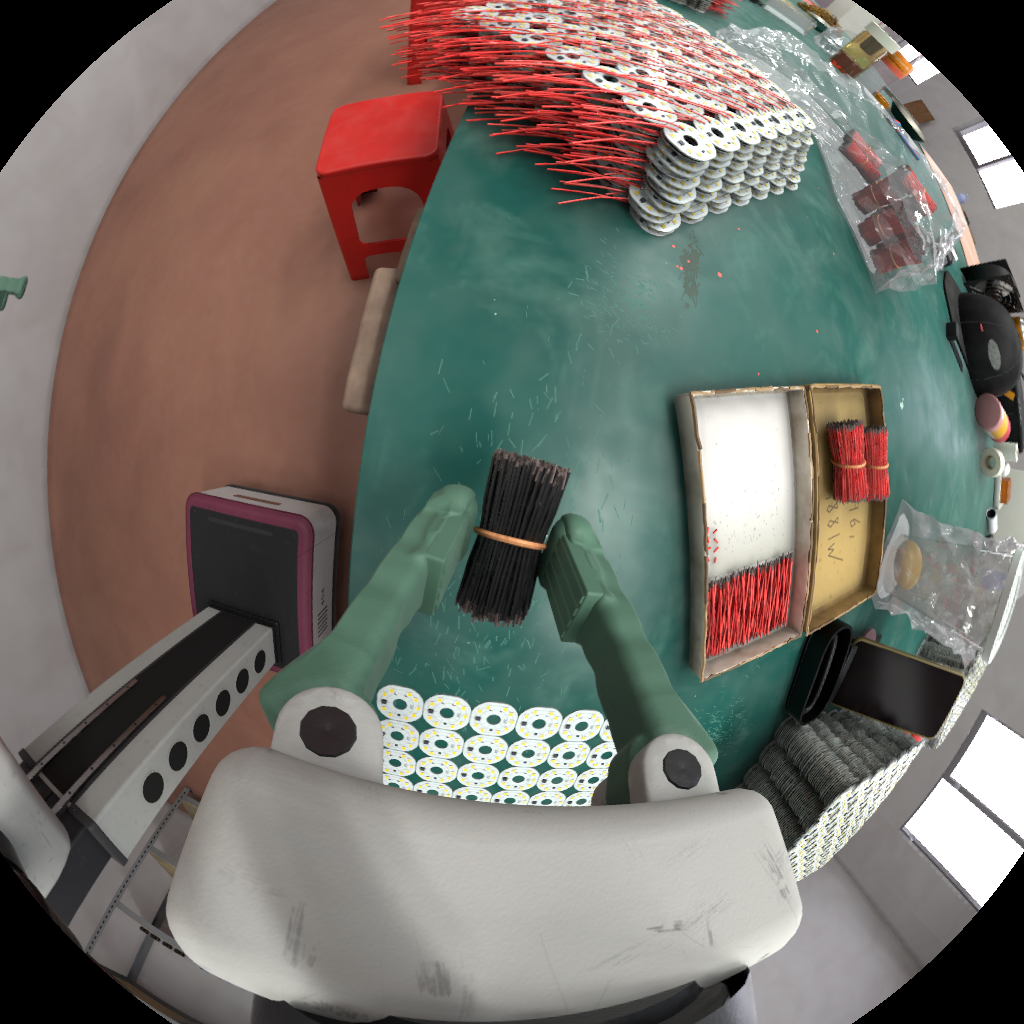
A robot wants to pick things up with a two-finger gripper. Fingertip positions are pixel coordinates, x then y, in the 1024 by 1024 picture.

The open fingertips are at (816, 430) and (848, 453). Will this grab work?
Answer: Yes

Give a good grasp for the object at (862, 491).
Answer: [[821, 405], [843, 509]]

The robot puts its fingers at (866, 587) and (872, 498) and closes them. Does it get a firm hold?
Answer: No

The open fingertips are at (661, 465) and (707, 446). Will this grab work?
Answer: No

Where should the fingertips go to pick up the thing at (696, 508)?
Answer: [[661, 446], [707, 464]]

